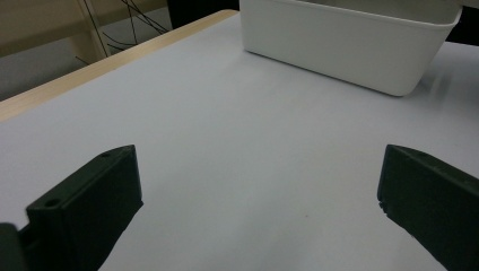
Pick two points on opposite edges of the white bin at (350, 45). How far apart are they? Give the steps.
Real span: about 26.1 cm
Opposite edges: (244, 47), (440, 47)
Span in pixels = 440 - 244 = 196 px
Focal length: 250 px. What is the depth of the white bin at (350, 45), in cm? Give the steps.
Depth = focal length * real span / span in pixels = 250 * 26.1 / 196 = 33.3 cm
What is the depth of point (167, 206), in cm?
20.9
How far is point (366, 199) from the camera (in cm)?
21.3
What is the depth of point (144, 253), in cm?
18.0
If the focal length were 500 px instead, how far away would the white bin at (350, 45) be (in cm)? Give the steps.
Depth = focal length * real span / span in pixels = 500 * 26.1 / 196 = 66.6 cm
